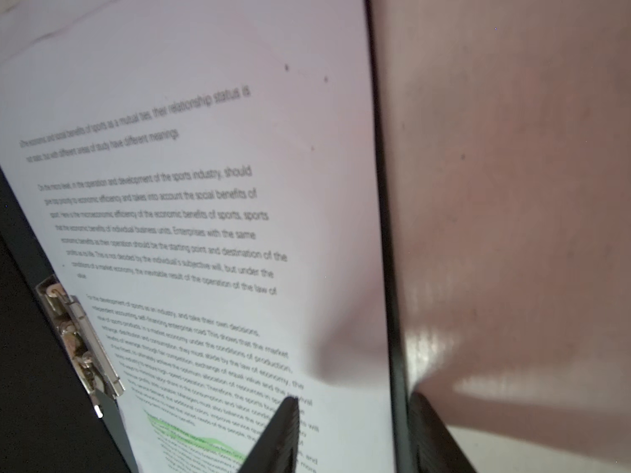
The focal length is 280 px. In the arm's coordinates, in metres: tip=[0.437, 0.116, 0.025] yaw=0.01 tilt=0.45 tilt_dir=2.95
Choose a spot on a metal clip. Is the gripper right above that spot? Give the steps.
Metal clip: pixel (79, 340)
Spot straight below the gripper: (357, 390)
Offset right in the image ≈ -0.202 m
Offset up in the image ≈ -0.043 m (measured in the arm's xy plane; from this camera angle, the point appears above the landing spot)
Image right, in the arm's axes = (cos(yaw), sin(yaw)) = (cos(0.01), sin(0.01)) = (1.000, 0.010)
Image up, in the arm's axes = (-sin(yaw), cos(yaw)) = (-0.010, 1.000)
Move = offset right × image right + offset up × image up = -0.202 × (1.000, 0.010) + (-0.043) × (-0.010, 1.000) = (-0.202, -0.045) m
New position = tip + move = (0.437, 0.116) + (-0.202, -0.045) = (0.235, 0.071) m
Length of the move = √((-0.202)² + (-0.045)²) = 0.207 m
Lined up (within 0.02 m)? 0.207 ≥ 0.02, so no
